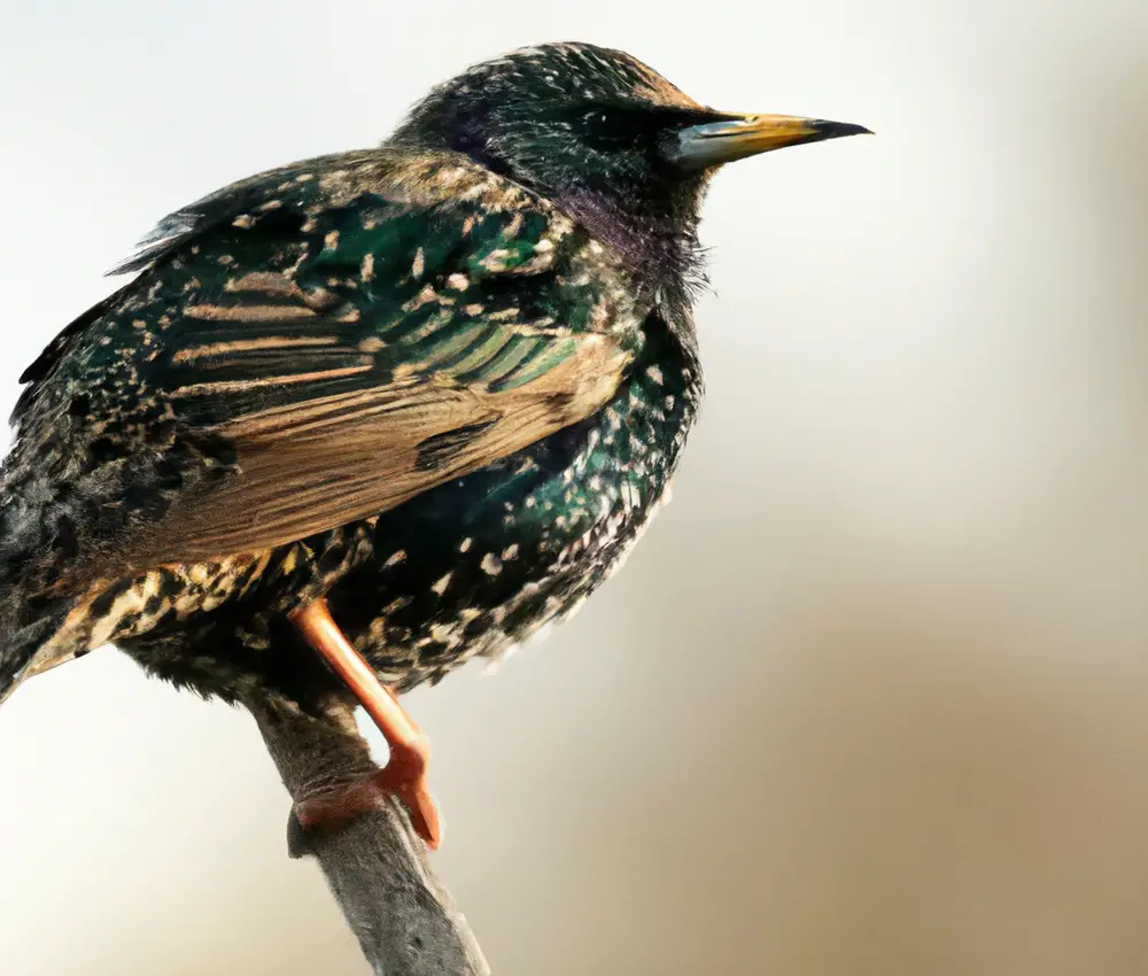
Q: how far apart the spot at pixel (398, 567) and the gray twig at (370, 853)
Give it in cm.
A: About 3.9cm.
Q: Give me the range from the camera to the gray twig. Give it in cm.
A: About 25.1cm.
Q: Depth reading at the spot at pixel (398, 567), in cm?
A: About 23.7cm.
